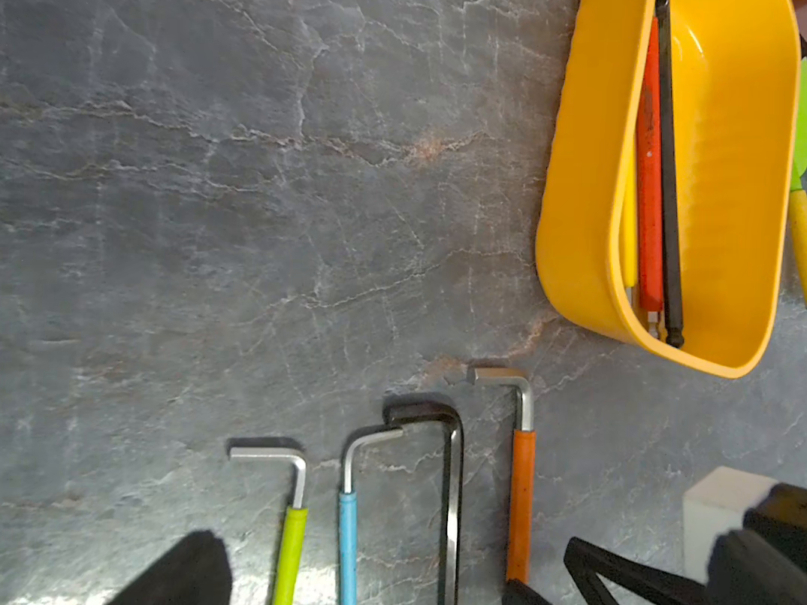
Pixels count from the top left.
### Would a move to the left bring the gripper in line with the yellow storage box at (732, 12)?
no

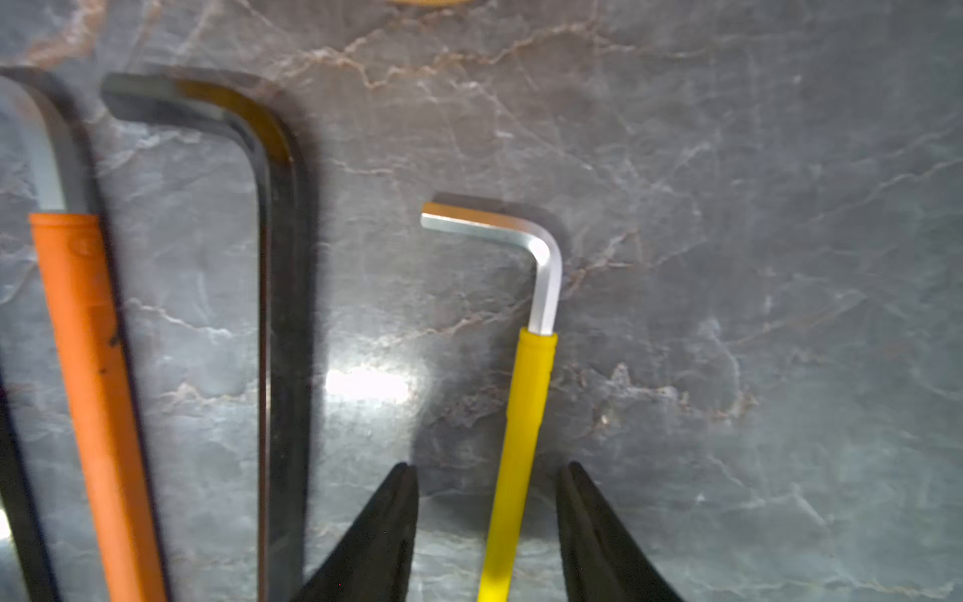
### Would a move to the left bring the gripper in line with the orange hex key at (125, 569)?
yes

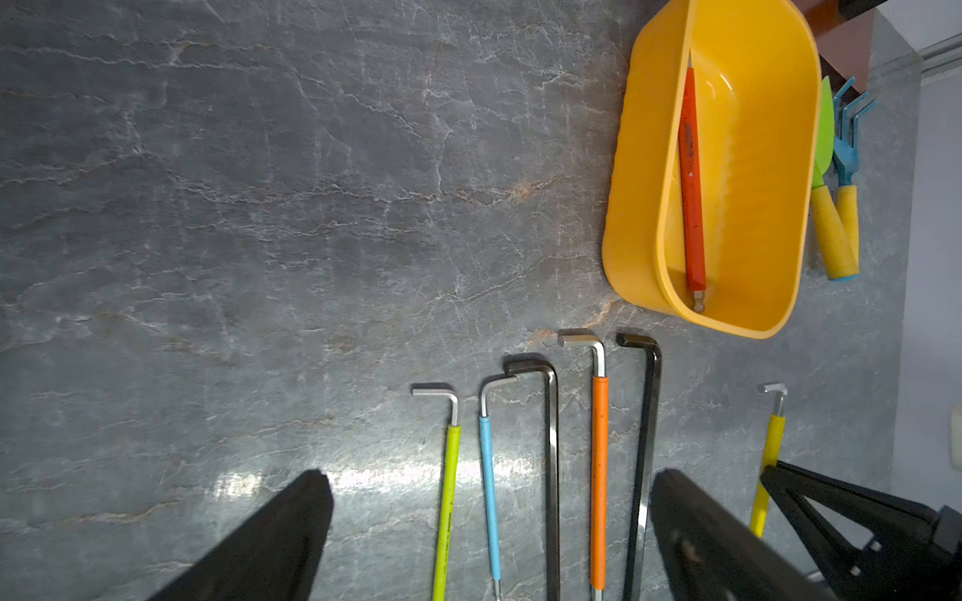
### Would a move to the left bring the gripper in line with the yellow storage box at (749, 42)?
no

